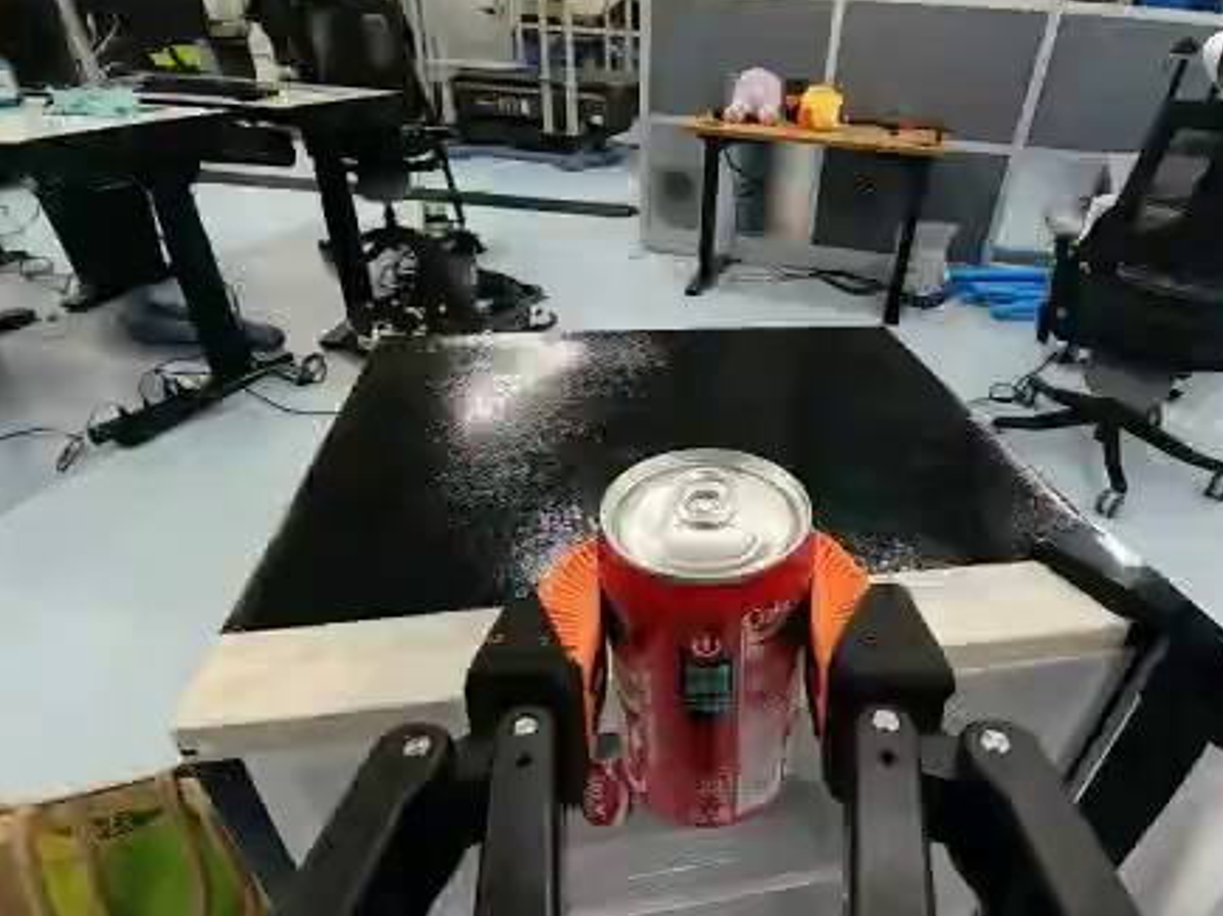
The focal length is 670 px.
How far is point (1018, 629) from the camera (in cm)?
33.0
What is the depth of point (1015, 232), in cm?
311.5
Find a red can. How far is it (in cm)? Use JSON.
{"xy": [725, 658], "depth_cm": 16.8}
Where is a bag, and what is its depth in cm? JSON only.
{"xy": [105, 897], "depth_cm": 76.8}
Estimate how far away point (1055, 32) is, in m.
2.683
